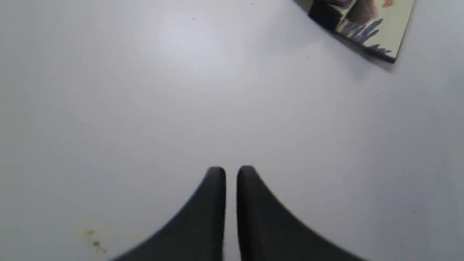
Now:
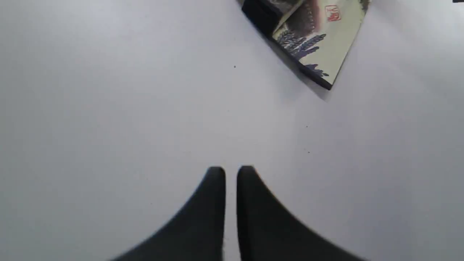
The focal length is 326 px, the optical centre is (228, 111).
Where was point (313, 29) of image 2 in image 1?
[371, 17]
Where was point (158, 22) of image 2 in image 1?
[248, 38]
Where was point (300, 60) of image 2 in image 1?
[363, 44]
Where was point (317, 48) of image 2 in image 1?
[377, 30]
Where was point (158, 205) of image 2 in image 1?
[270, 167]
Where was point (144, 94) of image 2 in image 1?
[246, 90]
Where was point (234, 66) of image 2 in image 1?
[309, 59]
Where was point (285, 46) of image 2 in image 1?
[348, 35]
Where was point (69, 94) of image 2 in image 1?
[199, 97]
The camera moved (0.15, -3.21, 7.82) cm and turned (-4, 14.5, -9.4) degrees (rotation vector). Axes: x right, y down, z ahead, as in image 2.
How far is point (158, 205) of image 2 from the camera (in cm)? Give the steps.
In image 1: (270, 167)
Lens distortion: small
Without the rotation = (270, 167) rotated by (4, -14.5, 9.4) degrees = (180, 143)
Parallax in y = 143 − 205 = -62 px
Pixels from centre = 143 − 111 = 32 px
Depth = (focal length × move down − pixels from centre × move ahead) ÷ parallax = (326 × (-3.21) − 32 × 7.82) ÷ (-62) = (-1046.46 − 250.24) ÷ (-62) = -1296.7 ÷ (-62) = 20.9 cm
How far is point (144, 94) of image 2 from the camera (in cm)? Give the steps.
In image 1: (246, 90)
Lens distortion: small
Without the rotation = (246, 90) rotated by (4, -14.5, 9.4) degrees = (168, 63)
Parallax in y = 63 − 94 = -31 px
Pixels from centre = 63 − 111 = -48 px
Depth = (focal length × move down − pixels from centre × move ahead) ÷ parallax = (326 × (-3.21) − (-48) × 7.82) ÷ (-31) = (-1046.46 − (-375.36)) ÷ (-31) = -671.1 ÷ (-31) = 21.6 cm
